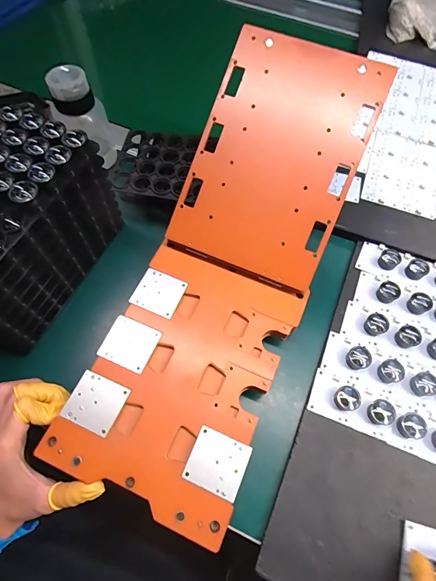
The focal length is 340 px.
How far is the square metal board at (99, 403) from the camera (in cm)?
30.2
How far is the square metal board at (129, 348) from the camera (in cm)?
32.6
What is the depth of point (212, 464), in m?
0.28
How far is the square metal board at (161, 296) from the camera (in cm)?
34.9
